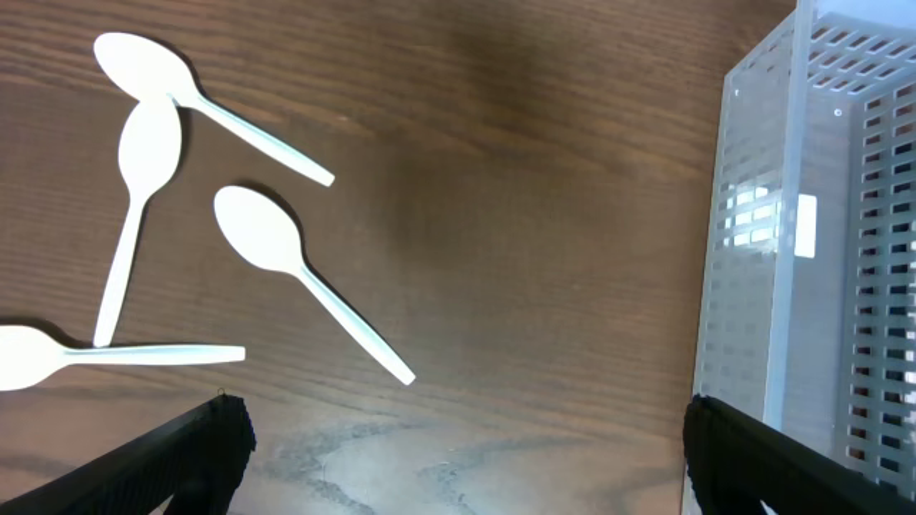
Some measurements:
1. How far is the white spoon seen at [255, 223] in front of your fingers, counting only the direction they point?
8 inches
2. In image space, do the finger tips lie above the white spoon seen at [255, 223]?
no
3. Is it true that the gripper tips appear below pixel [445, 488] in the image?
no
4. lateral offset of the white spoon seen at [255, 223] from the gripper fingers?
left by 5 inches
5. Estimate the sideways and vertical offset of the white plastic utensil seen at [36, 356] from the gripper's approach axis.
left by 10 inches; down by 4 inches
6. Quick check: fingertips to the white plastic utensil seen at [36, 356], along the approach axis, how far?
6 inches
